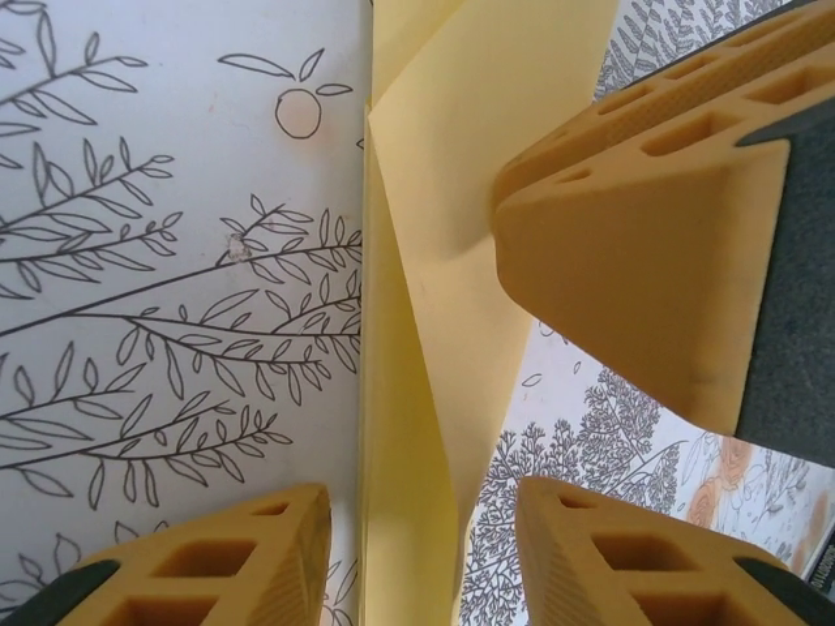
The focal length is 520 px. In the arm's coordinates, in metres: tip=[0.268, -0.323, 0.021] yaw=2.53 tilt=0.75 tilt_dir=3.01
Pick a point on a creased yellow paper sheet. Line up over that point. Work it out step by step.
Creased yellow paper sheet: at (505, 71)
Spot straight below the gripper: (387, 484)
Error right in the picture ≈ 0.023 m
Error up in the picture ≈ 0.080 m
Picture right, in the arm's axes = (cos(yaw), sin(yaw)) = (cos(2.53), sin(2.53)) = (-0.819, 0.574)
Picture up, in the arm's axes = (-sin(yaw), cos(yaw)) = (-0.574, -0.819)
Move = error right × picture right + error up × picture up = 0.023 × (-0.819, 0.574) + 0.080 × (-0.574, -0.819) = (-0.065, -0.052) m
Goal = tip + move = (0.268, -0.323) + (-0.065, -0.052) = (0.203, -0.375) m
Length of the move = √((-0.065)² + (-0.052)²) = 0.083 m
Lined up before the move (within 0.02 m)? 0.083 ≥ 0.02, so no
